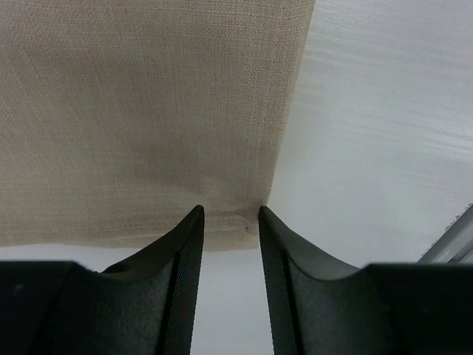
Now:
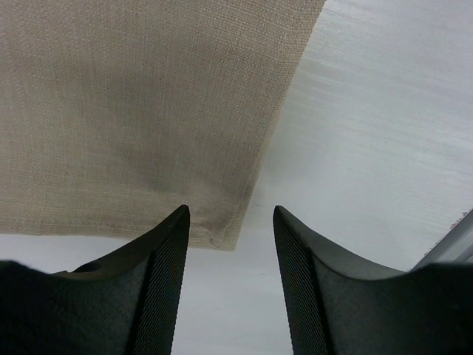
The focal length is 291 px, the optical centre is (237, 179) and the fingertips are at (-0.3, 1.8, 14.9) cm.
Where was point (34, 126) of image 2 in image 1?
[58, 145]
